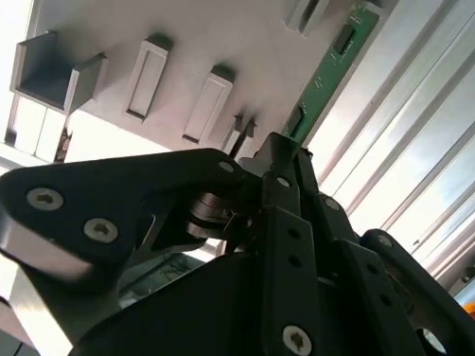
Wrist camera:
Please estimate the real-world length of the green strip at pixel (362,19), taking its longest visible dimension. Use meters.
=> 0.062 m.
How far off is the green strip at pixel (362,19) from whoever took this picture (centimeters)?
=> 15.8 cm.
